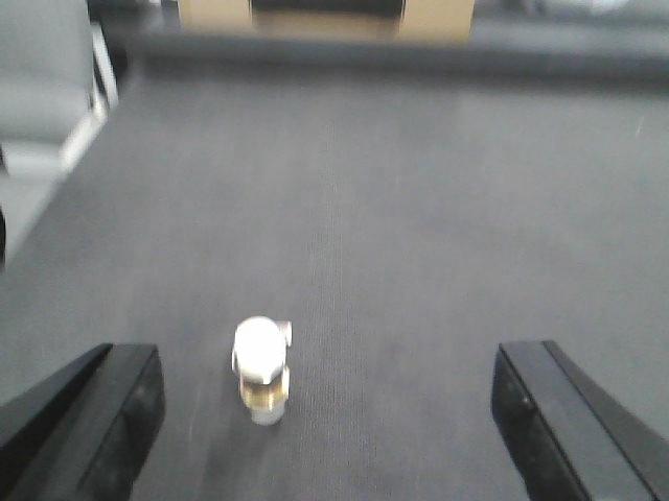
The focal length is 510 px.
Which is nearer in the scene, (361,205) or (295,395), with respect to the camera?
(295,395)

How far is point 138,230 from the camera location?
560 mm

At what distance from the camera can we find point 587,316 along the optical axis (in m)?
0.497

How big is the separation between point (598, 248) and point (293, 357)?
1.175 feet

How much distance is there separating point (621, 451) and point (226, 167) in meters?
0.602

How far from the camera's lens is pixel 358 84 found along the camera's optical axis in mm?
810

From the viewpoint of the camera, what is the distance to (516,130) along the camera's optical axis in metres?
0.734

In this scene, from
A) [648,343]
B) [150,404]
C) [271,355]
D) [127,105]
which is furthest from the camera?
[127,105]

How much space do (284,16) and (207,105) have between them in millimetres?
190

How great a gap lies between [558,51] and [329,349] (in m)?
0.644

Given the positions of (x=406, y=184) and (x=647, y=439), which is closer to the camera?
(x=647, y=439)

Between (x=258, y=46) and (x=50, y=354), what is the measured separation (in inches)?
21.90

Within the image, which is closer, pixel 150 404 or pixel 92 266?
pixel 150 404

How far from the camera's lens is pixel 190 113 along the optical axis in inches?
28.89

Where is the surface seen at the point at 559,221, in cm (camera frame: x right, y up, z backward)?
(27.3, 0.7, -59.7)

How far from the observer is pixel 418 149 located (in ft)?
2.270

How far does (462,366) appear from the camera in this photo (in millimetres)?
447

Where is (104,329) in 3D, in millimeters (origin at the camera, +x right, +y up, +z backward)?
(-196, -92, -467)

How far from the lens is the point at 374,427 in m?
0.400

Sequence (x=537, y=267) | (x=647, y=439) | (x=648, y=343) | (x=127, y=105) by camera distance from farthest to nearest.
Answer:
(x=127, y=105)
(x=537, y=267)
(x=648, y=343)
(x=647, y=439)

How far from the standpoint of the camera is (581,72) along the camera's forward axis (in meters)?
0.840

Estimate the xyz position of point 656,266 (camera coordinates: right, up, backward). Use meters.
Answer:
(0.353, -0.041, -0.549)

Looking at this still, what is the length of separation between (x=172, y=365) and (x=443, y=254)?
0.963 feet
